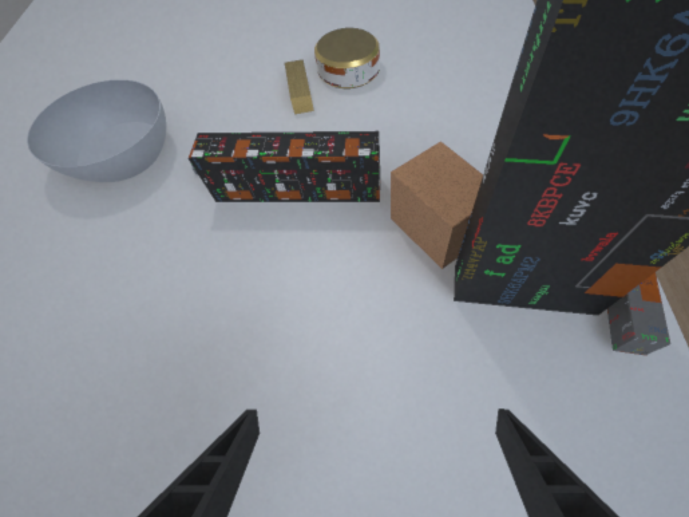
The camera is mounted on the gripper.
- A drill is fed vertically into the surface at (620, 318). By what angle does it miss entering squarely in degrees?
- 90 degrees
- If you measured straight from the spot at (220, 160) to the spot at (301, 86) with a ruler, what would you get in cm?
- 18 centimetres
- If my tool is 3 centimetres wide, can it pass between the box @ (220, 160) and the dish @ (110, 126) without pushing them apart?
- yes
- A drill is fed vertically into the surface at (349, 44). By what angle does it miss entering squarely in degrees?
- 0 degrees
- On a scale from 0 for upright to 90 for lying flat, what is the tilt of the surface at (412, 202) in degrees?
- 1 degree
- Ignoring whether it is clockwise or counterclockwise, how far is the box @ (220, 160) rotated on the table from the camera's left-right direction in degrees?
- 4 degrees
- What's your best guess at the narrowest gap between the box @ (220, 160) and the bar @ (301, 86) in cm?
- 11 centimetres
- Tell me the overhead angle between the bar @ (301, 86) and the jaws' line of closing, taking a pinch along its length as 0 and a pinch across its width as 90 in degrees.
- 78 degrees
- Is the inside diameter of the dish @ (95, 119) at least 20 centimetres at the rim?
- no
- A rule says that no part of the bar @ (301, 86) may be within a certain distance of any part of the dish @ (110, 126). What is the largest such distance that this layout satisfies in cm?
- 14 centimetres
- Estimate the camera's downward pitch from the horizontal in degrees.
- 58 degrees
